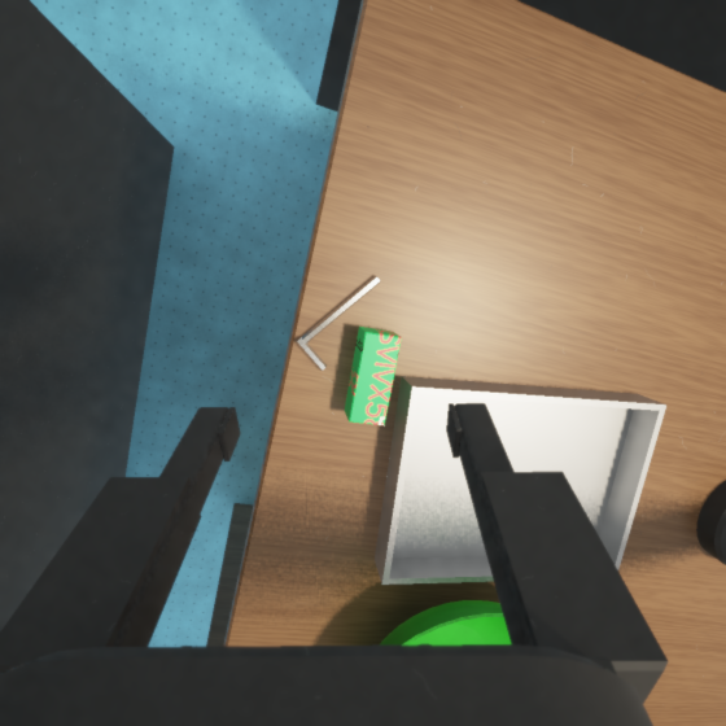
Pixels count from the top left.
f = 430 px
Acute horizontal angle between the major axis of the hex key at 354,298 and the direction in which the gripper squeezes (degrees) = 37
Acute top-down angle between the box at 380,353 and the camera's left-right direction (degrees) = 80
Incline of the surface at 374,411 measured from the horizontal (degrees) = 0
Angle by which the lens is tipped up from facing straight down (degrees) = 17
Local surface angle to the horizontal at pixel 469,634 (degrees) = 1
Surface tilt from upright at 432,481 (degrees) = 90
